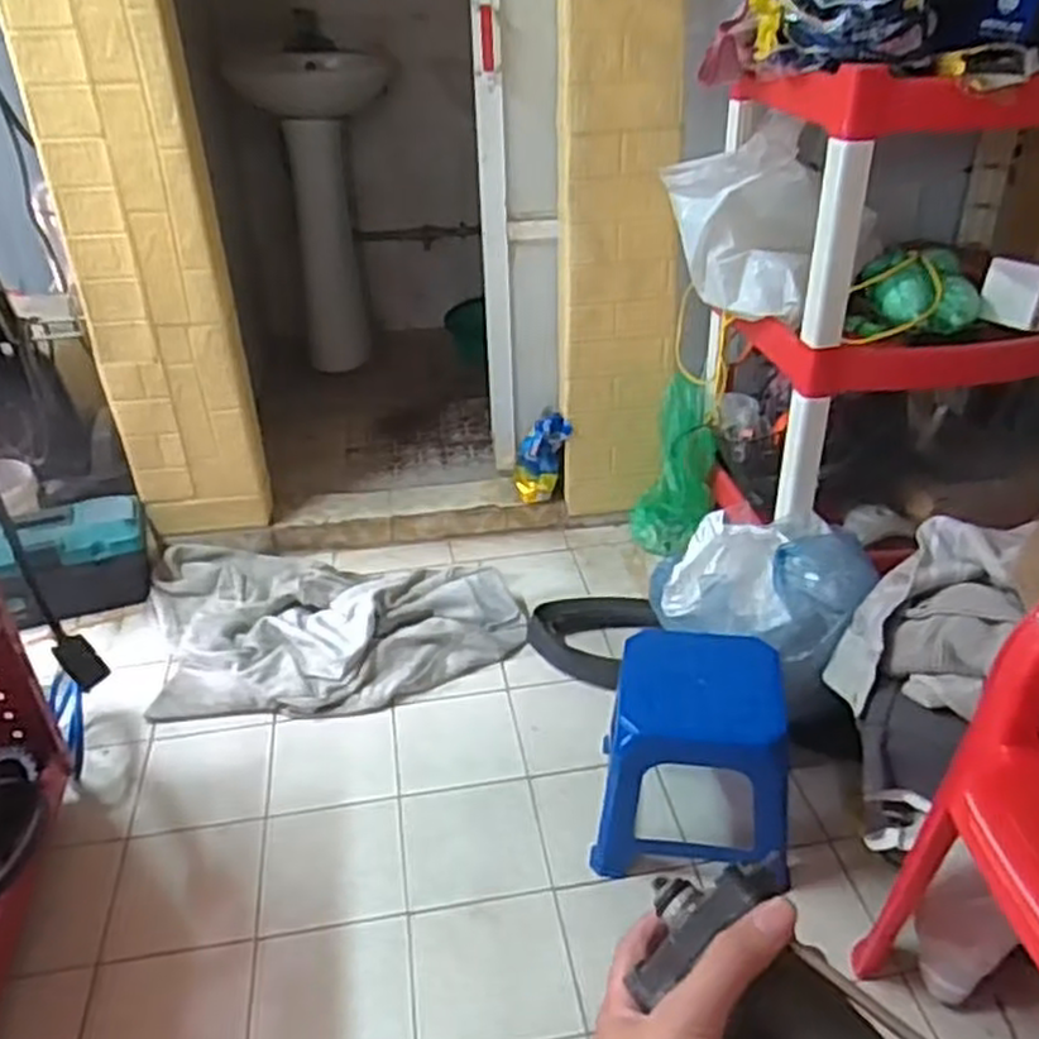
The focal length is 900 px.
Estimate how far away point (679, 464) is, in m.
1.702
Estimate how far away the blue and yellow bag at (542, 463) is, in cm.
190.2
